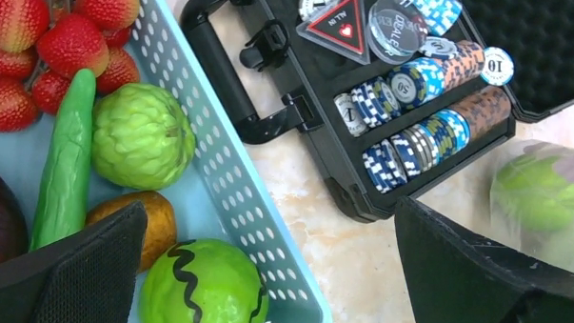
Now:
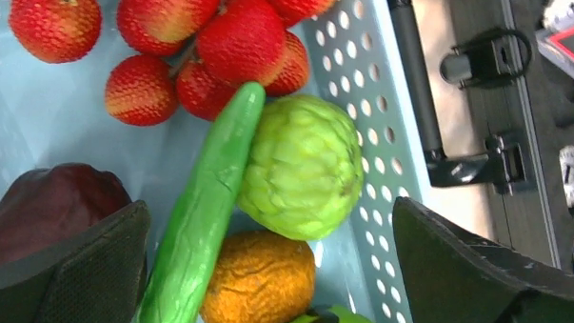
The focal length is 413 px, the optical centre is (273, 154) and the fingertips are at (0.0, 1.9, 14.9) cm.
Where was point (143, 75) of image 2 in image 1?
[2, 87]
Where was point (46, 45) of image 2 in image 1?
out of view
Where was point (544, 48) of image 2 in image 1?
[305, 33]
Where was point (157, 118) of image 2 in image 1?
[20, 120]
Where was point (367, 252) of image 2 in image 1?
[218, 198]
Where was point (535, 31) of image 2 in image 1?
[297, 24]
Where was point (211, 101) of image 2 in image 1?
[60, 95]
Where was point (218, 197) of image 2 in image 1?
[73, 153]
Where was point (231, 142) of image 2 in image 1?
[75, 111]
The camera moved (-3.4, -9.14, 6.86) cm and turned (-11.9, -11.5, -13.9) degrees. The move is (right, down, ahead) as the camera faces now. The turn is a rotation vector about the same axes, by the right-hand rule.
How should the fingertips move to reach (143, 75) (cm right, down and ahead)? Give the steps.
Match in image 1: (2, 87)
Lens distortion: small
Without the rotation = (2, 87) rotated by (11.9, 11.5, 13.9) degrees = (126, -46)
Shift in y = -46 - 75 = -121 px
Pixels from centre = -46 - 154 = -200 px
Depth = (focal length * move down - pixels from centre * move ahead) / shift = (413 * (-9.14) - (-200) * 6.86) / (-121) = (-3774.82 - (-1372)) / (-121) = -2402.82 / (-121) = 19.9 cm
Right of the camera = (x - centre x) * depth / focal length = (143 - 273) * 19.9 / 413 = -6.3 cm
Down from the camera = (y - centre y) * depth / focal length = (75 - 154) * 19.9 / 413 = -3.8 cm
Offset = (right, down, depth) - fingertips = (-6.3, -3.8, 19.9) - (0.0, 1.9, 14.9) = (-6.3, -5.7, 5.0) cm
Would closing now pinch that exact spot? no
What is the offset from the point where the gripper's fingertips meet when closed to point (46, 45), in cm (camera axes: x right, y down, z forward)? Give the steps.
Match in image 1: out of view, so can't triangulate
Estimated depth: about 17.1 cm
Right of the camera = (x - centre x) * depth / focal length = (46 - 273) * 17.1 / 413 = -9.4 cm
Down from the camera = (y - centre y) * depth / focal length = (45 - 154) * 17.1 / 413 = -4.5 cm
Offset = (right, down, depth) - fingertips = (-9.4, -4.5, 17.1) - (0.0, 1.9, 14.9) = (-9.4, -6.4, 2.2) cm
Would closing now pinch that exact spot? no
